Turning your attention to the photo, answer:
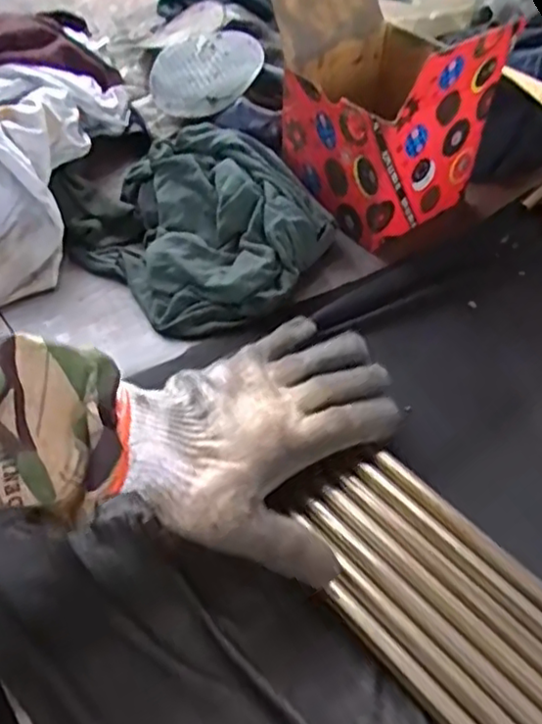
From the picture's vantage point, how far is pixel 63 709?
34.0 centimetres

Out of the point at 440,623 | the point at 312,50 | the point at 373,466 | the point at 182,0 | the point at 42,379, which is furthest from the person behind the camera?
the point at 182,0

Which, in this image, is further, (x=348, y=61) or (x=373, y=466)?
(x=348, y=61)

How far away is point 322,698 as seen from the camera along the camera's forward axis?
1.160 feet

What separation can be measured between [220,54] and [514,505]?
505 millimetres

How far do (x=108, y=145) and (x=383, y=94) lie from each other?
0.279 m

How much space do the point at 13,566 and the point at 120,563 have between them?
6.2cm

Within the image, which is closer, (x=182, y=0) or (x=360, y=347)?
(x=360, y=347)

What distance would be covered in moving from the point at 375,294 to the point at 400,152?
4.41 inches

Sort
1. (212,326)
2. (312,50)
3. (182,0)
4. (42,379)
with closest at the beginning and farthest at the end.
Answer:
(42,379), (212,326), (312,50), (182,0)

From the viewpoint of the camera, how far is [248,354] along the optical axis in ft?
1.422

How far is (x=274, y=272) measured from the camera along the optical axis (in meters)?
0.514

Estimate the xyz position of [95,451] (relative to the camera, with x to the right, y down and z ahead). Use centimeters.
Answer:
(-8.3, 4.2, 31.3)

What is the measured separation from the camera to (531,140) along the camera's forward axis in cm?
63.9

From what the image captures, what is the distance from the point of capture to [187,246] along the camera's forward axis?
0.523 meters

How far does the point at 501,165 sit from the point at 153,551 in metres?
0.489

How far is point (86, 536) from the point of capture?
0.396 metres

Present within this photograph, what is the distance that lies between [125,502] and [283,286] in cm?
20.6

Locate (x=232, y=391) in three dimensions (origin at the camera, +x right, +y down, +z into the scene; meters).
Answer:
(-0.023, 0.017, 0.387)

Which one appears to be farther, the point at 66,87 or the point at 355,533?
the point at 66,87

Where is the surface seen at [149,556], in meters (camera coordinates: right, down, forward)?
(-0.073, 0.117, 0.399)

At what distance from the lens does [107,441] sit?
320 mm

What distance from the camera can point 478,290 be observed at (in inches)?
21.30
